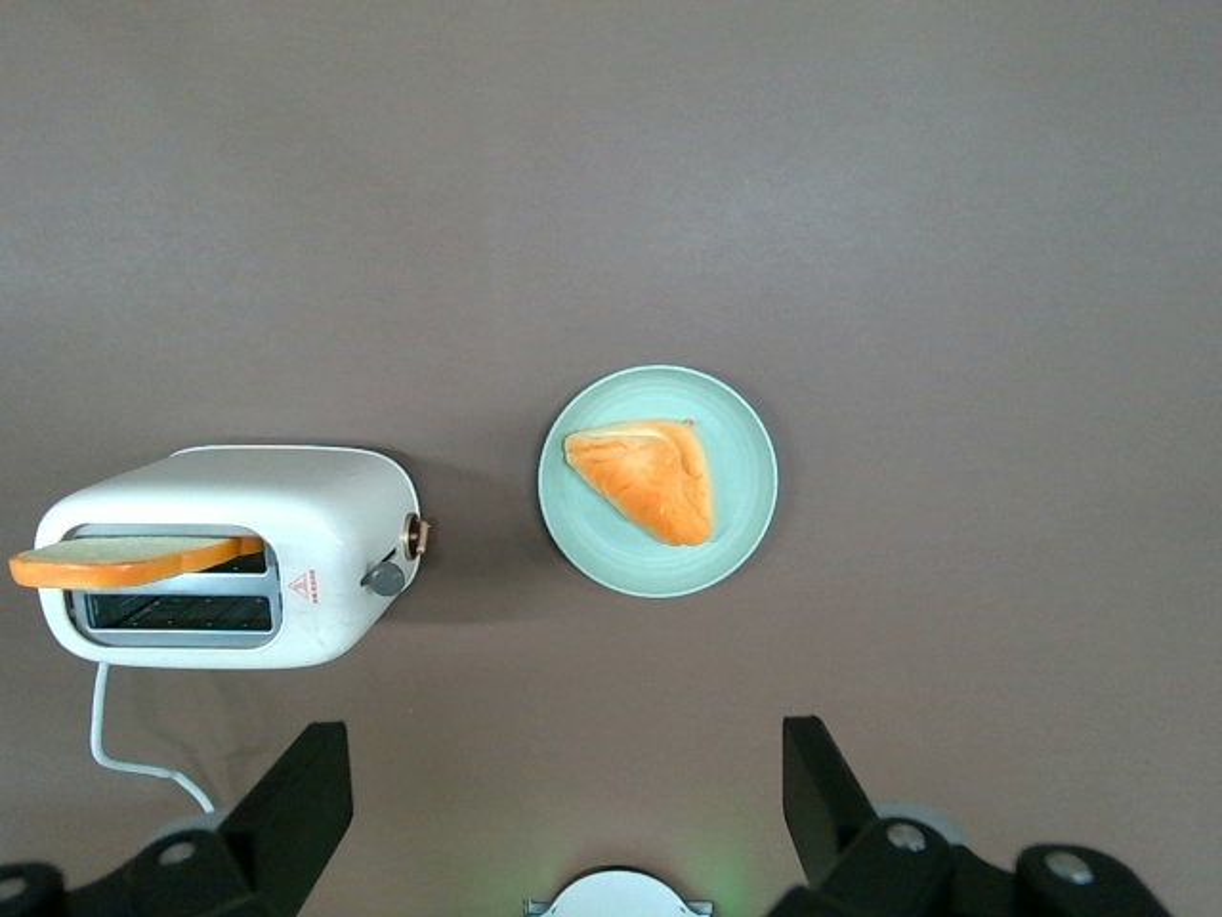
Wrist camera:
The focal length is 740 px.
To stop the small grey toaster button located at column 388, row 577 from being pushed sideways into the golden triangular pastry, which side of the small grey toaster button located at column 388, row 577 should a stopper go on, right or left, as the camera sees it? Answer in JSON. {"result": "right"}
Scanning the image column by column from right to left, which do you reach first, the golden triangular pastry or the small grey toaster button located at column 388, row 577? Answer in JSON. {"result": "the golden triangular pastry"}
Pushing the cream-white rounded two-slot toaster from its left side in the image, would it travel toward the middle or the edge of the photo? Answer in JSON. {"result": "the middle"}
